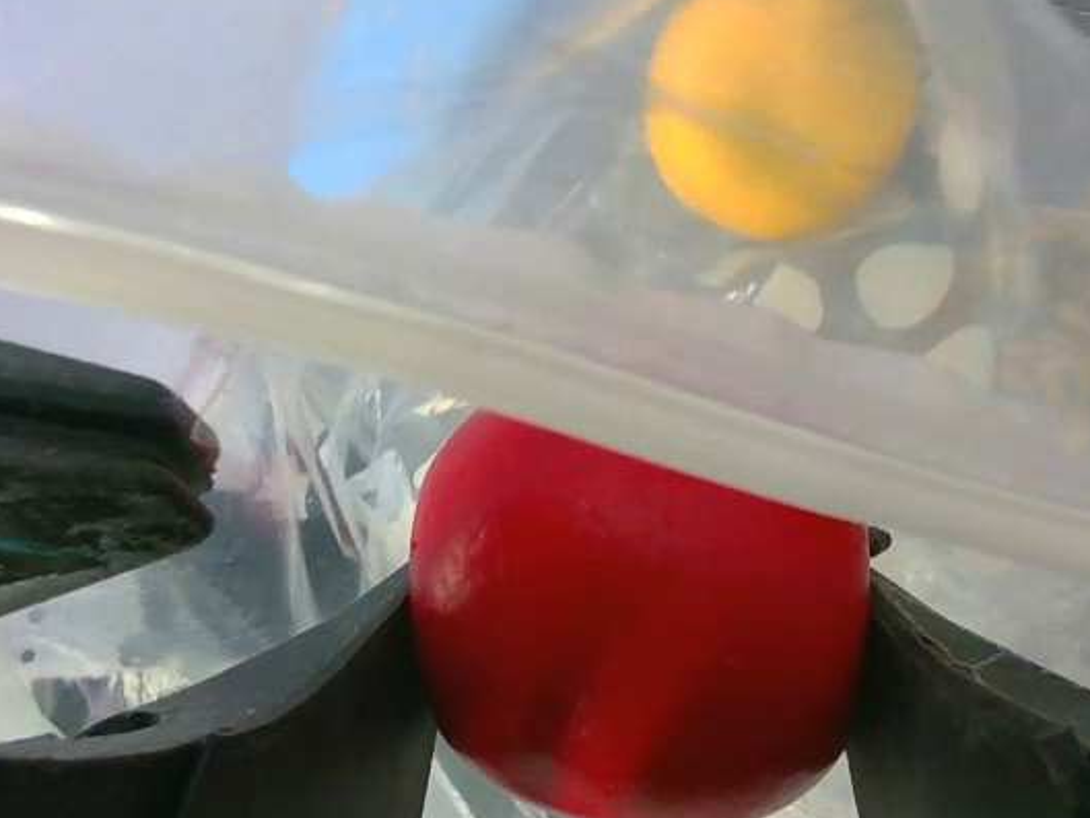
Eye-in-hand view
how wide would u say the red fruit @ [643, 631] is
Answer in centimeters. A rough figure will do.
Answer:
About 6 centimeters across.
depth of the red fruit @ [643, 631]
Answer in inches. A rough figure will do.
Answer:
Approximately 4 inches.
